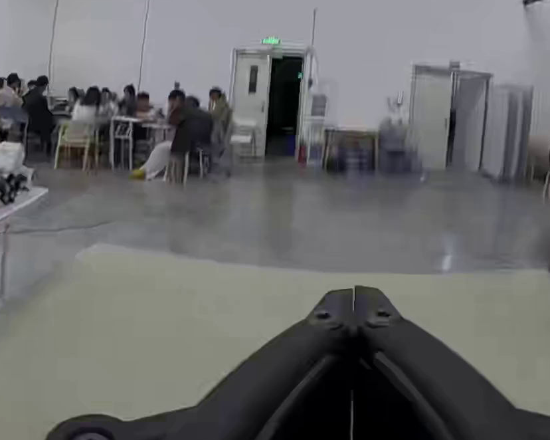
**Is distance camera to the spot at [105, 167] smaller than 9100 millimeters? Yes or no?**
yes

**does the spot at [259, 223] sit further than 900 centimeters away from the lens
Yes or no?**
no

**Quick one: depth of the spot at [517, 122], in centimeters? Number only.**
545.6

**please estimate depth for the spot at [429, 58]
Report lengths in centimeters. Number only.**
619.3

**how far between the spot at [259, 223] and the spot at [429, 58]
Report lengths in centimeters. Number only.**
500.7

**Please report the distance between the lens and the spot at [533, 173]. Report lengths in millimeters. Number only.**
5931

